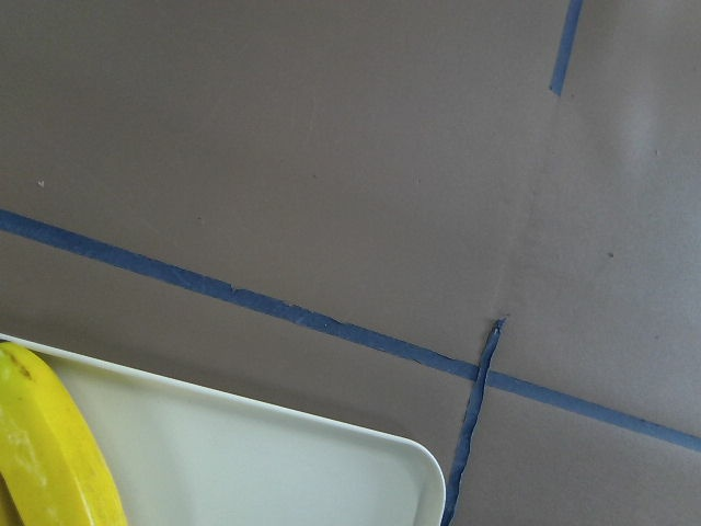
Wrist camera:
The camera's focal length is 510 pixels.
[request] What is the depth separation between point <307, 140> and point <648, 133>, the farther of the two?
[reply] 8.1 cm
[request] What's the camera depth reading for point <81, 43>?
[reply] 27.1 cm
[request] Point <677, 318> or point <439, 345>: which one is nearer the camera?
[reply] point <439, 345>
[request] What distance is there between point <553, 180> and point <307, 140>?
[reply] 17.6 cm
